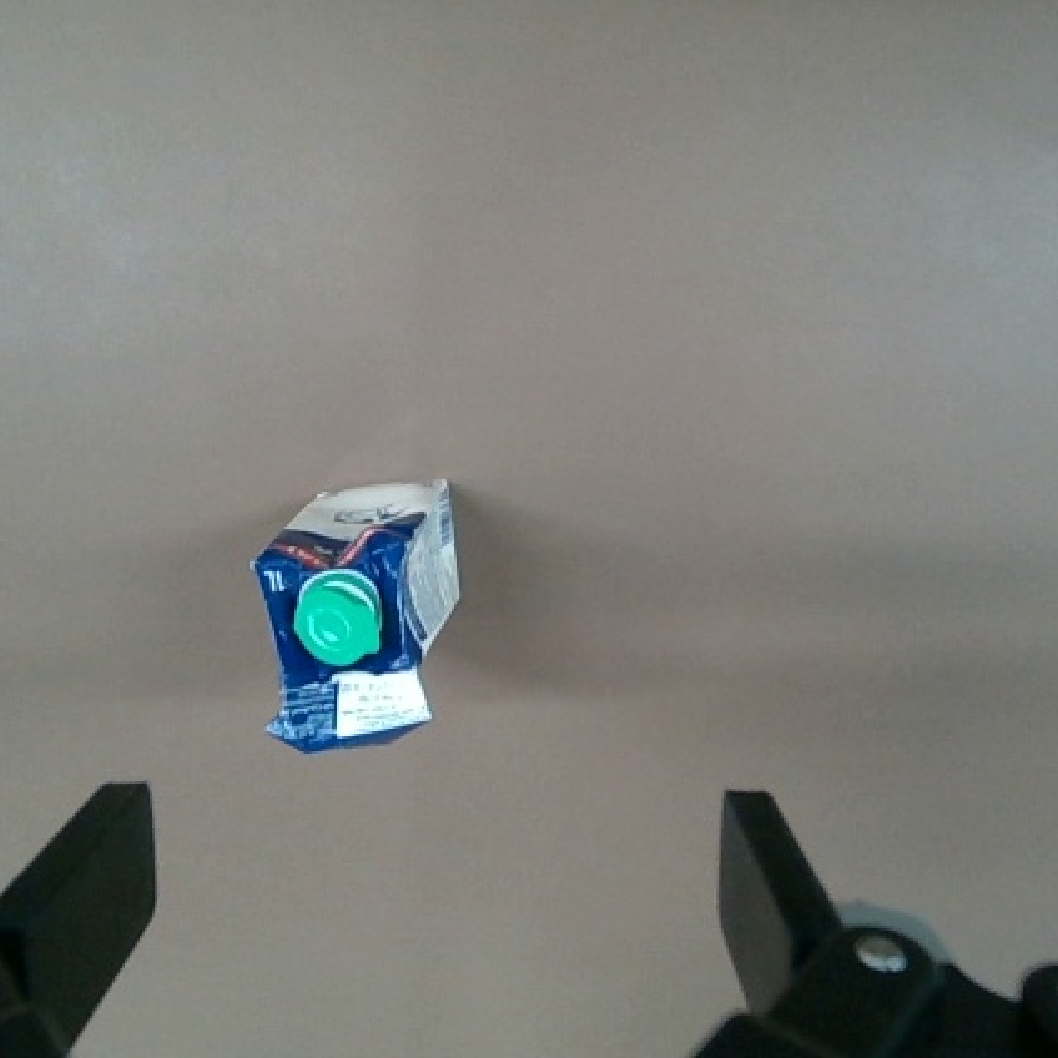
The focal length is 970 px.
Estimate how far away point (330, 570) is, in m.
0.38
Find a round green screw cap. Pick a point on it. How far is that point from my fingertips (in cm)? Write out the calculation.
Where the fingertips would meet: pixel (446, 814), depth ~ 16.4 cm
Round green screw cap: pixel (335, 620), depth ~ 36.8 cm
Ahead = object depth - fingertip depth = 36.8 - 16.4 = 20.4 cm
Right of the fingertips ~ -5.6 cm
Down from the fingertips ~ 0.0 cm
Total distance = sqrt(ahead**2 + right**2 + down**2) = sqrt(20.4**2 + (-5.6)**2 + 0.0**2) = 21.2 cm
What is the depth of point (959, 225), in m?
0.53
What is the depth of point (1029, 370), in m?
0.54
